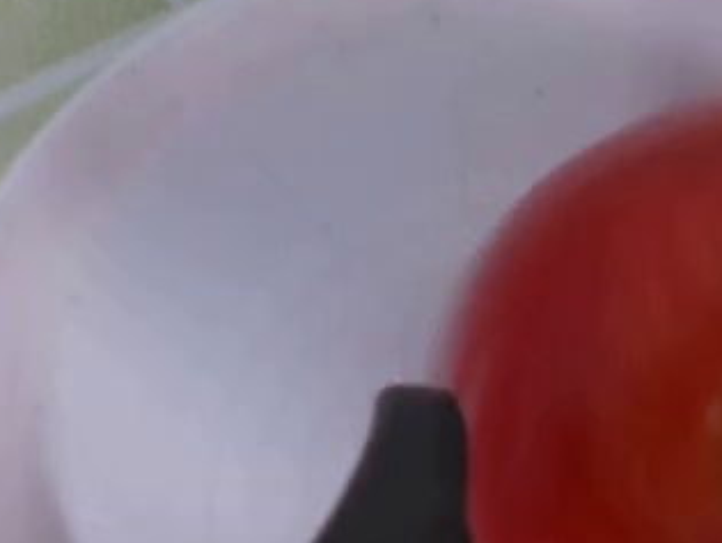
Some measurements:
[request] Estimate how far from the lens the point at x=344, y=72 is. (Unit: inches)
[reply] Maybe 7.6in.
[request] Kindly provide the distance between the point at x=344, y=72 and the point at x=81, y=427. (Unit: inches)
[reply] Somewhere around 2.8in.
[request] For this image, is the point at x=179, y=340 less than 10in away from the camera? Write 1 for yes and 0 for no.
[reply] 1
[request] Is the camera more than 20in away from the point at x=157, y=418? Write 1 for yes and 0 for no.
[reply] 0
[request] What distance separates the point at x=177, y=159 from the camera in inches?
[reply] Approximately 7.9in.
[request] what is distance of the point at x=60, y=415 to the camera
(Unit: inches)
[reply] It's roughly 8.5in from the lens.
[request] Camera-to-point at x=319, y=241 range in inches?
[reply] It's roughly 8.0in from the lens.
